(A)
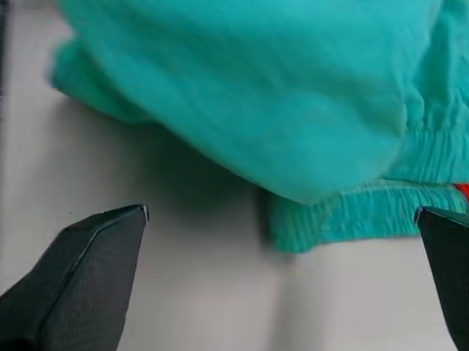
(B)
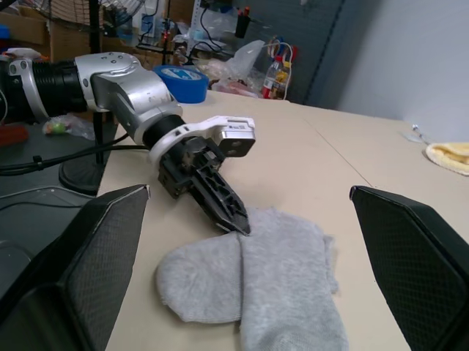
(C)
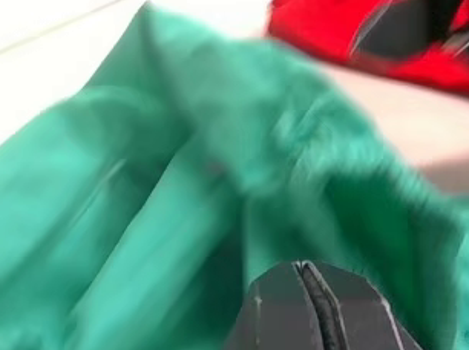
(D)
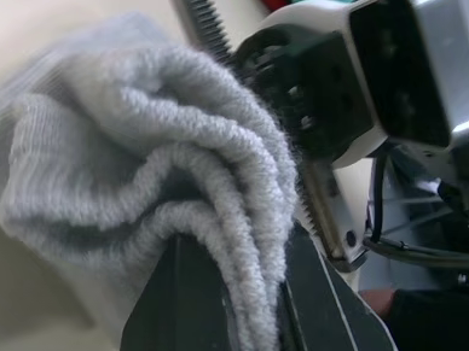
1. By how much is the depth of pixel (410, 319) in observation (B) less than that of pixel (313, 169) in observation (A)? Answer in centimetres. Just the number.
3.9
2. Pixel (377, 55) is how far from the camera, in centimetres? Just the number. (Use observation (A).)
10.7
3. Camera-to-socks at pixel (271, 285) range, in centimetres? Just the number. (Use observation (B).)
22.3
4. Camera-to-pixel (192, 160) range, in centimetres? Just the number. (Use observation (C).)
19.1
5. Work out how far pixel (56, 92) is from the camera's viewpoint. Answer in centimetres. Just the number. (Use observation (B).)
28.2
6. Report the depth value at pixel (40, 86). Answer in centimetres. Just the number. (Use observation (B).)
27.4
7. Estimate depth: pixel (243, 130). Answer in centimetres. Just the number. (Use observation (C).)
17.5
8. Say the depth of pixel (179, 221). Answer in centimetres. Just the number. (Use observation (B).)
28.7
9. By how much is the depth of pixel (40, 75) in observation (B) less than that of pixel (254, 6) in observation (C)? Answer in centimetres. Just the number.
23.3
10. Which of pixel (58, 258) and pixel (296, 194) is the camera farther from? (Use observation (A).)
pixel (296, 194)
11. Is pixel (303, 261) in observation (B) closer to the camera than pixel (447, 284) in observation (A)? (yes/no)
no
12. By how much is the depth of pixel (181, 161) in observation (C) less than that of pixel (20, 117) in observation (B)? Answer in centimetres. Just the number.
8.5
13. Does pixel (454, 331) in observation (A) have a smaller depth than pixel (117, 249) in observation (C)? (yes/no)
yes
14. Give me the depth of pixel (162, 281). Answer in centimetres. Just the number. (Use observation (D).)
6.5
